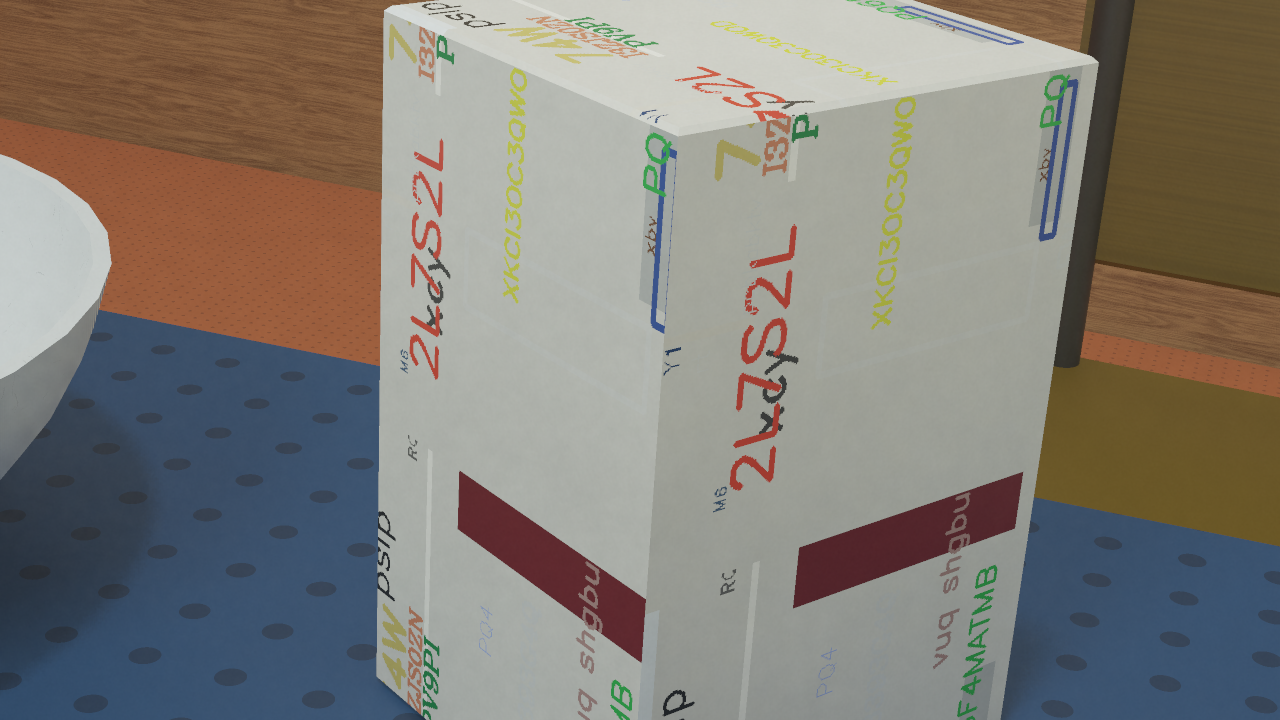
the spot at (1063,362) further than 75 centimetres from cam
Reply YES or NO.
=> YES
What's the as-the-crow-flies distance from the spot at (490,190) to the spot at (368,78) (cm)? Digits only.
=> 298.2
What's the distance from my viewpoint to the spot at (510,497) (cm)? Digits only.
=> 29.4
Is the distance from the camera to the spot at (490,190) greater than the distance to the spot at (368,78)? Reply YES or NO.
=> NO
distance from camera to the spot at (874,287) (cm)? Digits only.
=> 27.8
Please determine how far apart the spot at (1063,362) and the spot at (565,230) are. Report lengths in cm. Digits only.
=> 135.4
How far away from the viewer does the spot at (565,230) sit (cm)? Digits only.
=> 27.0
